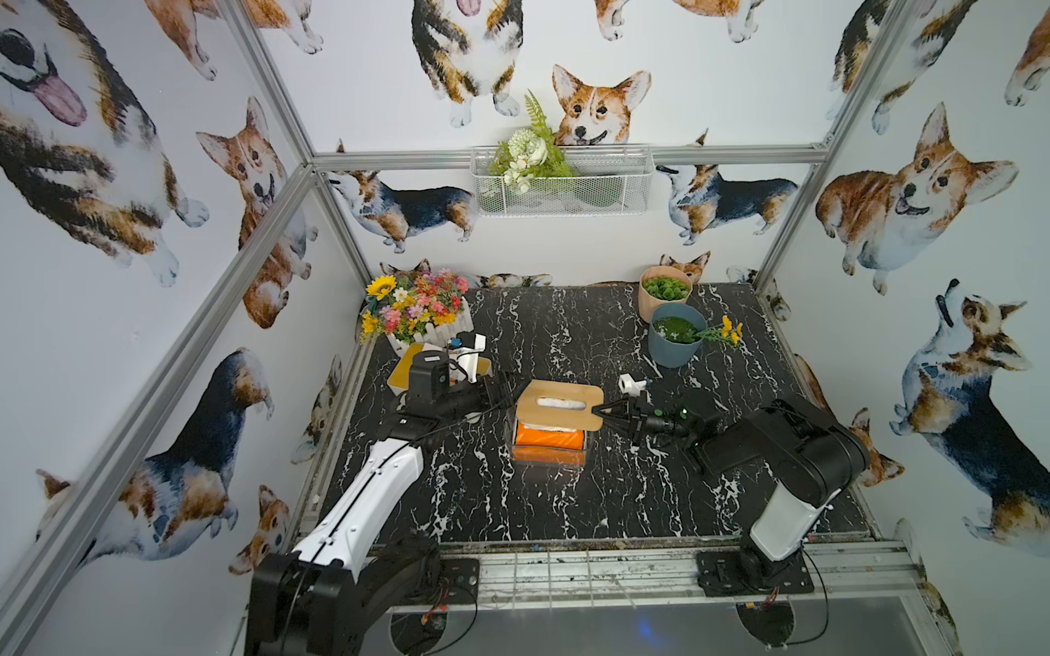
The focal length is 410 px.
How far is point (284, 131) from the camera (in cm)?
86.2
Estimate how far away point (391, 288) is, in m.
0.959
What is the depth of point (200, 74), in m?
0.664
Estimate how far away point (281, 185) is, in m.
0.856
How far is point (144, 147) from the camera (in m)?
0.557
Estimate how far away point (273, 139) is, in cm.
83.6
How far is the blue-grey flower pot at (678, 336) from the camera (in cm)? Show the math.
Edges: (678, 304), (678, 367)
True span ≈ 15.8 cm
Apparent span = 367 − 304 = 63 px
Depth = focal length × true span ÷ apparent span = 410 × 15.8 ÷ 63 = 102.8 cm
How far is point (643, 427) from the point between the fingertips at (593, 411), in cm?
10.3
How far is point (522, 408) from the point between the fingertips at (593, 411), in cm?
14.0
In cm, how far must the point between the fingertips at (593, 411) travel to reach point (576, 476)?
17.2
